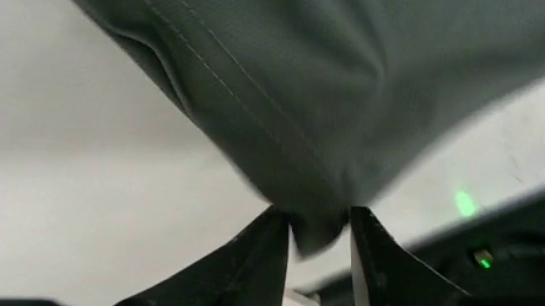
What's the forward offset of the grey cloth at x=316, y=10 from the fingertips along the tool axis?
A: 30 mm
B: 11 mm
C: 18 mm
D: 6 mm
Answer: A: 30 mm
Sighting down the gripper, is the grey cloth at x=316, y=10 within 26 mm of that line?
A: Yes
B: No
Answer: B: No
